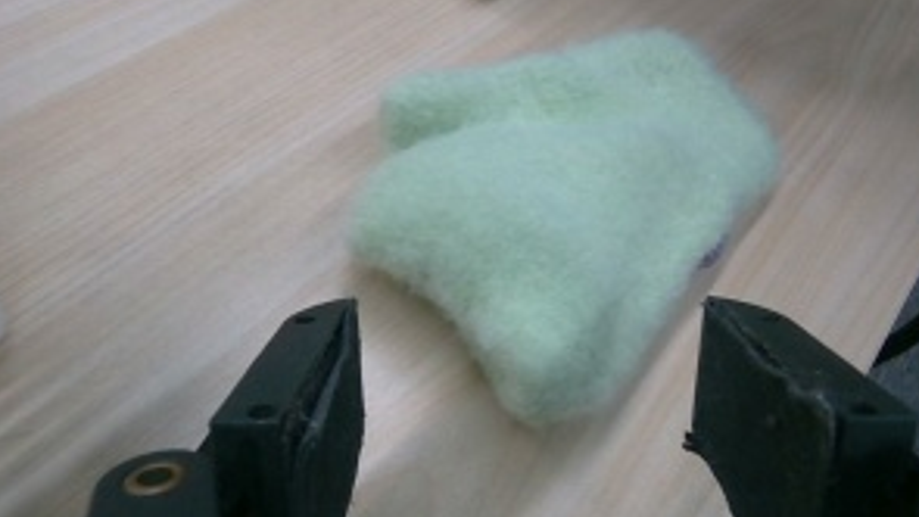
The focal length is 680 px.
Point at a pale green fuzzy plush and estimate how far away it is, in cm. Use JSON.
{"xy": [577, 166], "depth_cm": 13.3}
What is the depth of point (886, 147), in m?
0.20
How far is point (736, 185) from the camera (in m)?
0.16
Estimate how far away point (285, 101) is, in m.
0.17
